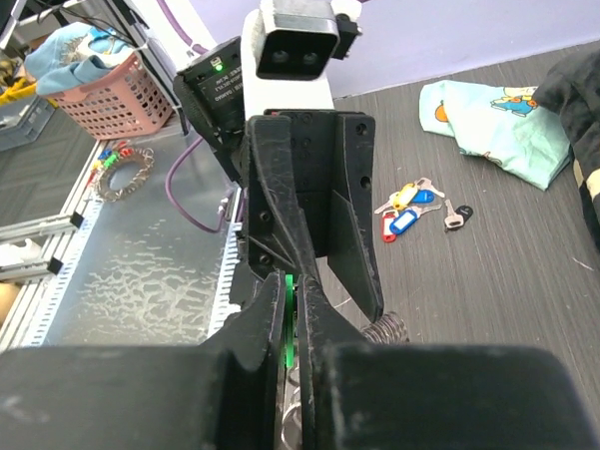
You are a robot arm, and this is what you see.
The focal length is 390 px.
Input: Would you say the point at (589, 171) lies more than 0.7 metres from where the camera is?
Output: No.
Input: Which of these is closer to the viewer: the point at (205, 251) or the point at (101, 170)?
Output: The point at (205, 251), it seems.
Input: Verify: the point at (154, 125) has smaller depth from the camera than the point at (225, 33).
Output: No.
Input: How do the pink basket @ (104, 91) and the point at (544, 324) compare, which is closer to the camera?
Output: The point at (544, 324) is nearer the lens.
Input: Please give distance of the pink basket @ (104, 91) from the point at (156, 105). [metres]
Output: Roughly 0.116 metres.
